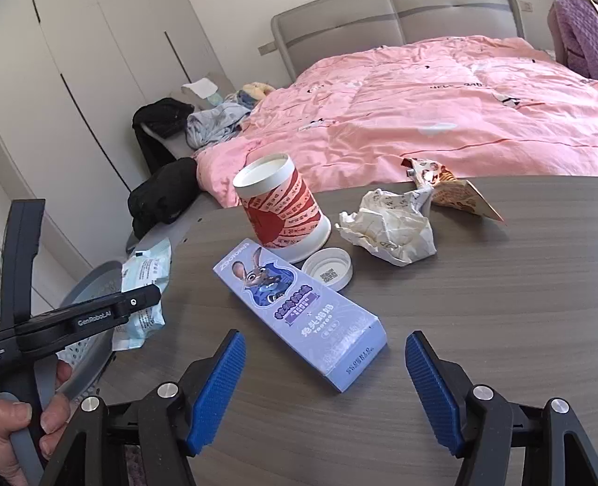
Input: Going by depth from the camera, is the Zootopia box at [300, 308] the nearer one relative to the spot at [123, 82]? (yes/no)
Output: Yes
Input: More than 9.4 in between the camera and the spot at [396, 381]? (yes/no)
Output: No
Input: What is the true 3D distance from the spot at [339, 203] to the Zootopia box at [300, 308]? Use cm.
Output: They're about 15.2 cm apart.
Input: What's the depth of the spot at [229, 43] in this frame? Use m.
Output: 2.119 m or so.
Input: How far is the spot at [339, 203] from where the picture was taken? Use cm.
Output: About 29.4 cm.
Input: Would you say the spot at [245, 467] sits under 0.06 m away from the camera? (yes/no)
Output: No
